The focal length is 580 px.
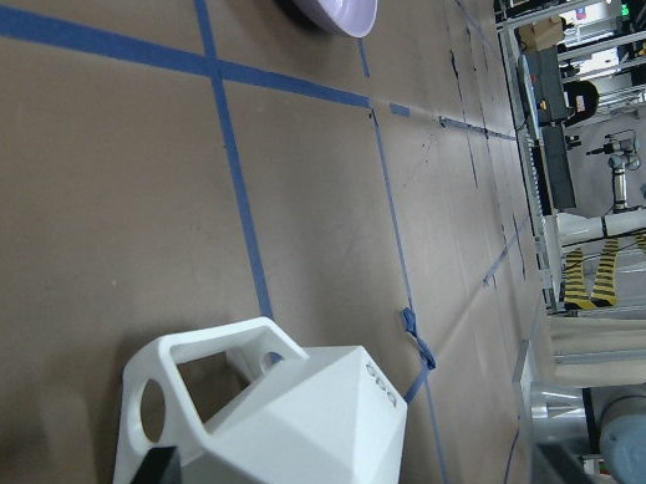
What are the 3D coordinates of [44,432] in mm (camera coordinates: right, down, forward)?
(-78, 53, 160)

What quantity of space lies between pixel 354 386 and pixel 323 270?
5.52 inches

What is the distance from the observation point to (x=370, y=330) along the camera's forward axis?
40.5cm

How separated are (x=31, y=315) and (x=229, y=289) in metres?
0.101

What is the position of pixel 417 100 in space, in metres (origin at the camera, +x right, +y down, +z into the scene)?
(0.106, -0.159, 0.646)

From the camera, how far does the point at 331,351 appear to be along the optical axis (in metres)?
0.240

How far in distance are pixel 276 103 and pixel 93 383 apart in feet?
0.644

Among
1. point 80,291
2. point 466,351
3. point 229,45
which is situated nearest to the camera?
point 80,291

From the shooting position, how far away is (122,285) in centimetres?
19.6

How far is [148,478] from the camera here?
0.413ft

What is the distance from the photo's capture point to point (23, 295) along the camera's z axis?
16.1 cm

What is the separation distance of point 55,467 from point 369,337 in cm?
26.2

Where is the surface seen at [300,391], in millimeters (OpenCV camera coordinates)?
(-8, 51, 196)

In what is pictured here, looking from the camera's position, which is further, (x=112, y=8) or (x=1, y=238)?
(x=112, y=8)

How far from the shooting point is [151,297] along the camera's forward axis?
0.681ft

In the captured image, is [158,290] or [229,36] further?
[229,36]

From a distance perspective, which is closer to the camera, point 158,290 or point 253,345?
point 158,290

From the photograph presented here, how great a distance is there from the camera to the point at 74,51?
0.193 m

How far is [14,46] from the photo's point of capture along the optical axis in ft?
0.561

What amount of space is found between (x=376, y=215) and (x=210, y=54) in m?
0.219

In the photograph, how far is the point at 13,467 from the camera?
5.90 inches

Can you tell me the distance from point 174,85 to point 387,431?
0.534ft

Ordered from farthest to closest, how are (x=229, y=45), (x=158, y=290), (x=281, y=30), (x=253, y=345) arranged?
(x=281, y=30) → (x=229, y=45) → (x=253, y=345) → (x=158, y=290)
